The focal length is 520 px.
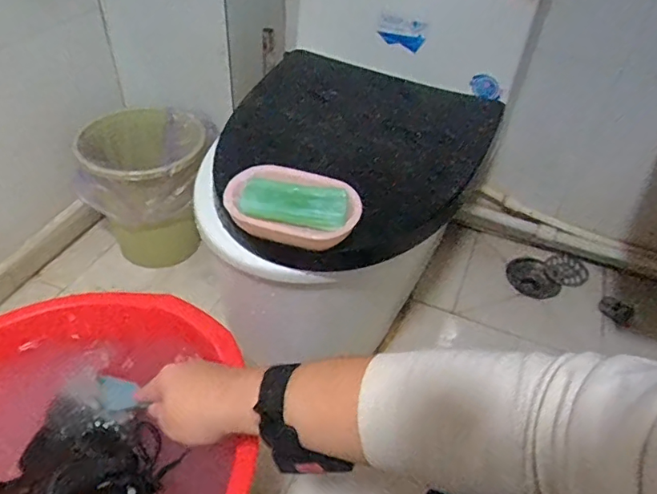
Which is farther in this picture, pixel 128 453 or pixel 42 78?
pixel 42 78

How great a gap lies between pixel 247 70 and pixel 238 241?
53.9cm

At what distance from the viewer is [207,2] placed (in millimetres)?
964

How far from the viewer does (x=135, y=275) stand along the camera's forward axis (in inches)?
44.99

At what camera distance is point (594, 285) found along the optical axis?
1119mm

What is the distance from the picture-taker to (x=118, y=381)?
0.564 metres

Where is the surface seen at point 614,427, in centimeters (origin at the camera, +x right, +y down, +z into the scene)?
(14.4, 9.1, 26.2)

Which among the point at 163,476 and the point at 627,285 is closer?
the point at 163,476

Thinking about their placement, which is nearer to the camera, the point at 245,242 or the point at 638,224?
the point at 245,242

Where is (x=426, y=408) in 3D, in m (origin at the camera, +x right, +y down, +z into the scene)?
(0.064, 0.105, 0.339)

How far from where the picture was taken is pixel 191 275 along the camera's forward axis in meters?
1.142

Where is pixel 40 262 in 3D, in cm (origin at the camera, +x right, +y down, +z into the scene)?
(-59.1, 3.2, 106.6)

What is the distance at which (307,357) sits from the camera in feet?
2.839

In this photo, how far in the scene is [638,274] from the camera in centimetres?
113.1

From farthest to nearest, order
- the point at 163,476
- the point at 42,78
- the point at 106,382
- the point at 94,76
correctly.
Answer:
1. the point at 94,76
2. the point at 42,78
3. the point at 106,382
4. the point at 163,476

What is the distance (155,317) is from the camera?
60.5cm

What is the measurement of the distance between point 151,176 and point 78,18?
376 mm

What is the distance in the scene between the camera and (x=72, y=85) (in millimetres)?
1073

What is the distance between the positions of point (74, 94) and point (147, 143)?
173 millimetres

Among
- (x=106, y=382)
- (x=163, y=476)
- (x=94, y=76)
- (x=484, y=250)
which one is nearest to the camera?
(x=163, y=476)

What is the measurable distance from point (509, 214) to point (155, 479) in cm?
97.2

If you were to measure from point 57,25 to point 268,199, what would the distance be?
72.5cm

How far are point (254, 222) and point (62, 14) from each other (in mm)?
750
